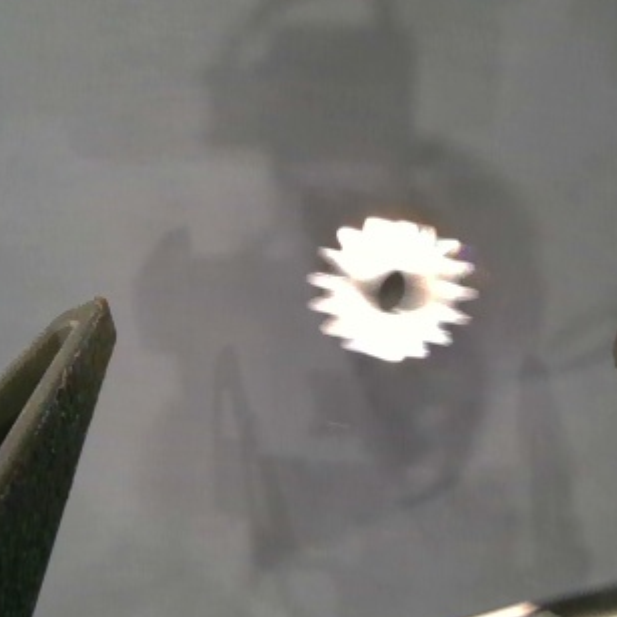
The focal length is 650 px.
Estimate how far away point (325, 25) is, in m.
0.182
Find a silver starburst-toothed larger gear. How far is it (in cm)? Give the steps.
Pixel: (393, 289)
Opposite edges: (370, 356), (412, 222)
Span in the image = √((412 − 370)² + (356 − 222)²) = 140 px
Real span ≈ 4.2 cm
Depth = focal length × real span ÷ span in the image = 650 × 4.2 ÷ 140 = 19.5 cm
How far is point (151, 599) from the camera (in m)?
0.269
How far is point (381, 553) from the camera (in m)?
0.259
